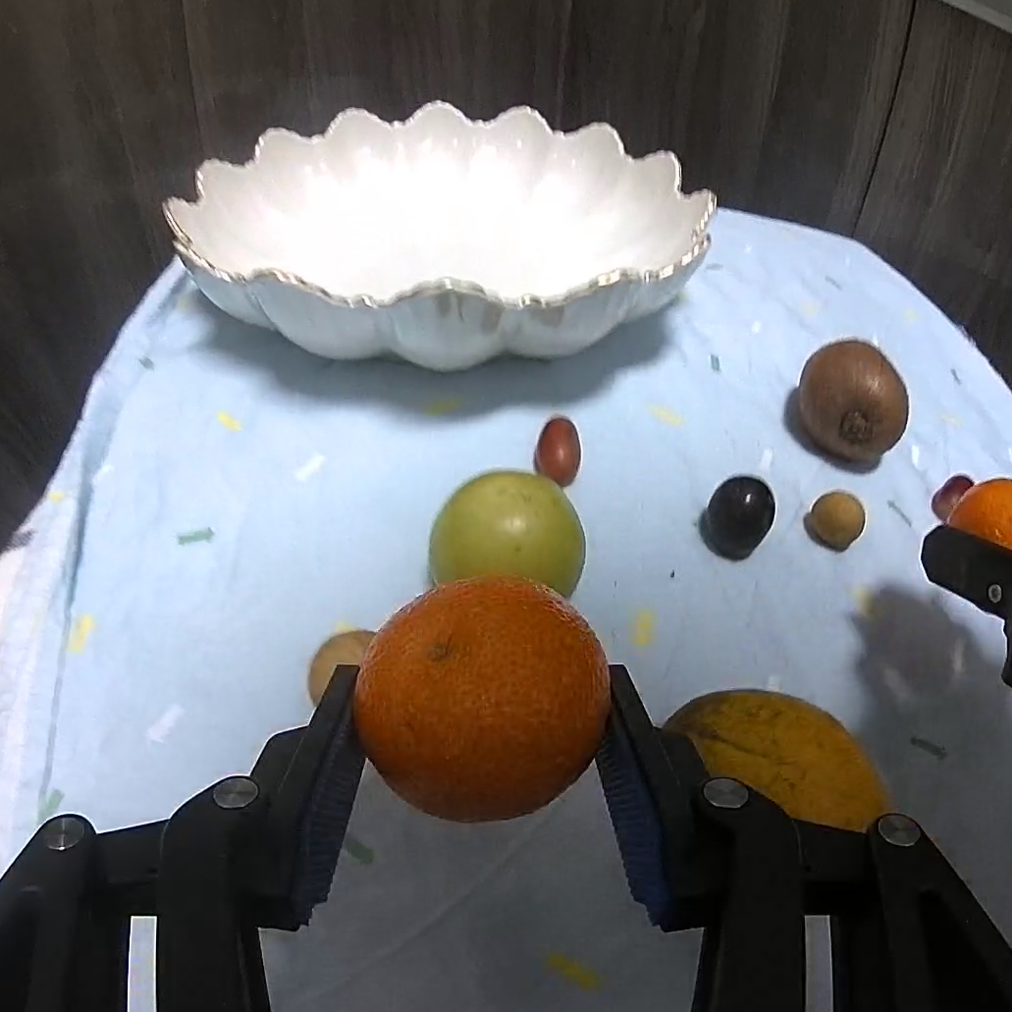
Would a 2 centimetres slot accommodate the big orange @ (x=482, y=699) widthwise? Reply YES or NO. NO
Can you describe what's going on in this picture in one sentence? A black gripper holds an orange citrus fruit above a light blue cloth scattered with various fruits, with a white scalloped bowl at the back.
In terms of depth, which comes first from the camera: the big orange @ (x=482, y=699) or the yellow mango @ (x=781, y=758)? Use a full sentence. In the comparison between the big orange @ (x=482, y=699) and the yellow mango @ (x=781, y=758), the closer to the camera is the big orange.
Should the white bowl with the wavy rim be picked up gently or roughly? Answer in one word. Gently
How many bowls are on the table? There is one bowl on the table.
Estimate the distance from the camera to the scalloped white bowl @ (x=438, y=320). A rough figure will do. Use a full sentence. The scalloped white bowl @ (x=438, y=320) has a depth from the camera of 20 centimetres.
